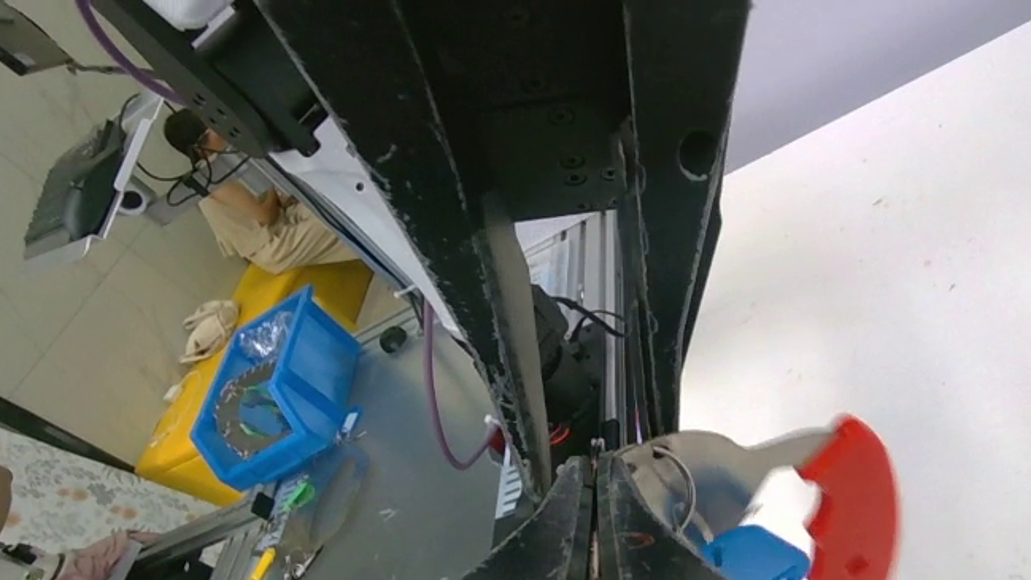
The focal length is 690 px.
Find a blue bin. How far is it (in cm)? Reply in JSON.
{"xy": [308, 385], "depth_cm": 86.6}
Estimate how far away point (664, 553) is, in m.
0.090
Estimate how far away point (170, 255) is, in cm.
280.9
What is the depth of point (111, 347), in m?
2.536
